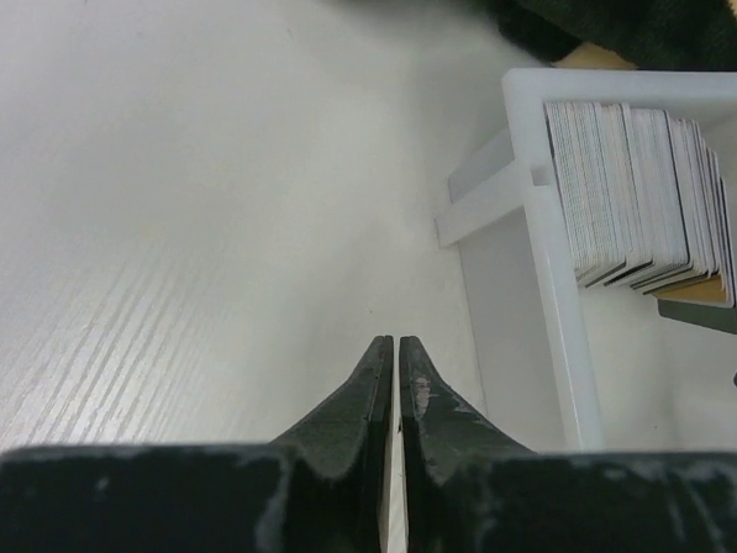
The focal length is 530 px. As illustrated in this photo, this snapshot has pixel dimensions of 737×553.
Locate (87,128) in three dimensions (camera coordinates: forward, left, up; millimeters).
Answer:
(203, 103, 54)

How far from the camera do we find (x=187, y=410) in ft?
0.645

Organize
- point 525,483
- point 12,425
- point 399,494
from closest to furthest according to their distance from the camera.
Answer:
point 525,483
point 399,494
point 12,425

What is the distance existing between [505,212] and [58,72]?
0.560 feet

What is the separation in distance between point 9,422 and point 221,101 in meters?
0.137

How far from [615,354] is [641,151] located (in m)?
0.112

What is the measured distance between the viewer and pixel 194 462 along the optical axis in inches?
1.30

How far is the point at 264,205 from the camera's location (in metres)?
0.215

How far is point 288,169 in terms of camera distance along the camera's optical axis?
0.719ft

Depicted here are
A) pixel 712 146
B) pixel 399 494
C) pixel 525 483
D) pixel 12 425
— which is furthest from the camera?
pixel 712 146

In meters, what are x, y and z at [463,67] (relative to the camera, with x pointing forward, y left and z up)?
(0.247, -0.045, 0.098)

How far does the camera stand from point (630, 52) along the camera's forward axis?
0.221 metres

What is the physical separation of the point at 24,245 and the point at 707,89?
0.247m

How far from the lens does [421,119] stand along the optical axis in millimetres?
237

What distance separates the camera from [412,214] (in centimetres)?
22.9

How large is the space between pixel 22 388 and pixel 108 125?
0.098 metres

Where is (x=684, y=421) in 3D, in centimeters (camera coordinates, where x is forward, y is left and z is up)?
(24.8, -15.4, -7.1)

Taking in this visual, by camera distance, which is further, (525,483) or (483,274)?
(483,274)

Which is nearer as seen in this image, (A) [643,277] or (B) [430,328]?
(A) [643,277]

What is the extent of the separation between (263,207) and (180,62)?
6.6 cm

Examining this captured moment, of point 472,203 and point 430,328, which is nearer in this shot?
point 472,203

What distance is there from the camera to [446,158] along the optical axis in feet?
0.780

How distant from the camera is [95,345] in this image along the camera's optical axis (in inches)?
7.59
